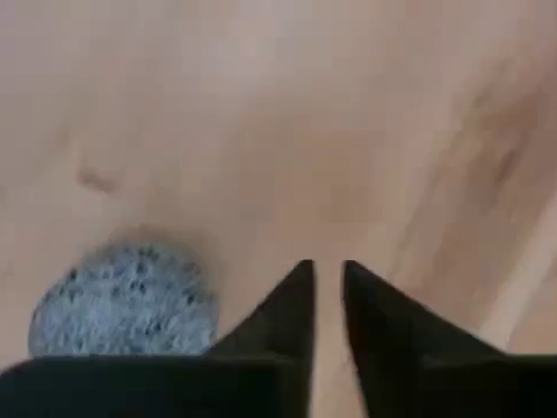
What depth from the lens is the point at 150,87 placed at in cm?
14.9

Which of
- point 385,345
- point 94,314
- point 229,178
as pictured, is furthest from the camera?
point 229,178

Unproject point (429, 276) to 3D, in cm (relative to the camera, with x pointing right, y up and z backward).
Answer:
(7.4, -3.3, -17.9)

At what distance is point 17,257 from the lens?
16.0cm

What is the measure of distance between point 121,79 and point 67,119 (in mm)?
26

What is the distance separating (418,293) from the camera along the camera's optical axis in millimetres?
181

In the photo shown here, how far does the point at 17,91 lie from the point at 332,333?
0.167m

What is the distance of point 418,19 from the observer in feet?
0.498

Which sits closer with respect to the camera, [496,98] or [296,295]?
[296,295]

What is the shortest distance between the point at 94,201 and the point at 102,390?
5.39 inches

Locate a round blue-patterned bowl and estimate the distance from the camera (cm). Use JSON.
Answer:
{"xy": [124, 304], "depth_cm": 13.6}

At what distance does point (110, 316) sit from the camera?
0.137m

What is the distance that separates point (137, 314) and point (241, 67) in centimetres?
10.1

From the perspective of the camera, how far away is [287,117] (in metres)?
0.157

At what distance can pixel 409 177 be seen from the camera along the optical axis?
16.7 centimetres

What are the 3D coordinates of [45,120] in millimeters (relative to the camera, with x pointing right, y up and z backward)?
(-90, 34, -149)

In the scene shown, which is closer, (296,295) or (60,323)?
(296,295)

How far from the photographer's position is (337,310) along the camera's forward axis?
3.89 inches
